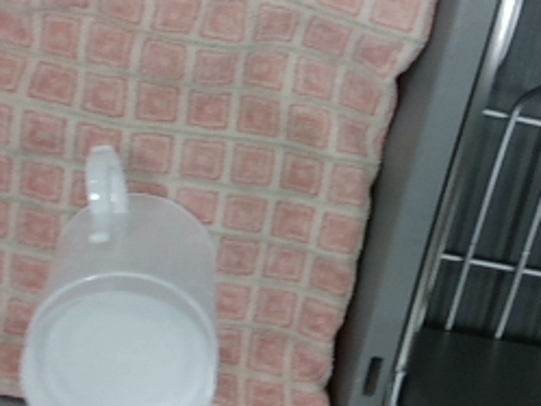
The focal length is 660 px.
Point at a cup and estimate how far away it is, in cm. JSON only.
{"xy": [122, 339], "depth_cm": 22.8}
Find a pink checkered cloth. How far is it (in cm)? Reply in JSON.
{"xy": [227, 40], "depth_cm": 27.3}
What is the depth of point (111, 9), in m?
0.278
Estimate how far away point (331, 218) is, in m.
0.296
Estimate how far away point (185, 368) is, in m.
0.235
